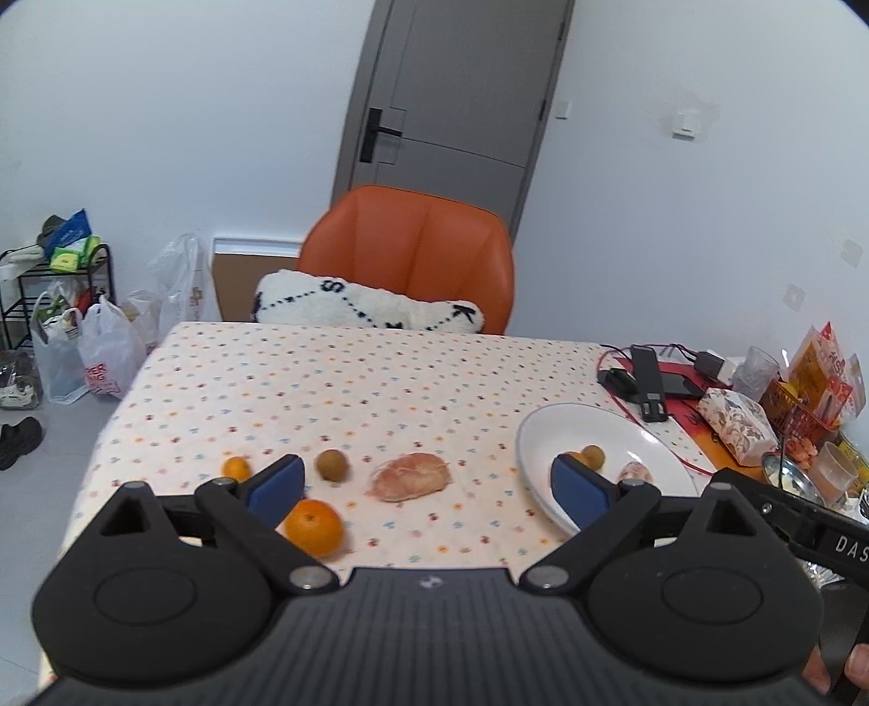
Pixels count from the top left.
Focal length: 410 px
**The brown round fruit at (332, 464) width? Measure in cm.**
My estimate is 2.9 centimetres.

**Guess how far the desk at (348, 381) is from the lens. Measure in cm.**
The desk at (348, 381) sits about 45.1 centimetres away.

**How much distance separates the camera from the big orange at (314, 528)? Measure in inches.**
About 9.5 inches from the camera.

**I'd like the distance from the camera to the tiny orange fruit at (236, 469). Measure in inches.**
11.0 inches.

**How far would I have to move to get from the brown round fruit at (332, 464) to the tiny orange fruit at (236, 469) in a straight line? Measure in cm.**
That's roughly 7.9 centimetres.

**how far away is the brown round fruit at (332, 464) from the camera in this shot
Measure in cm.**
Around 31.4 centimetres.

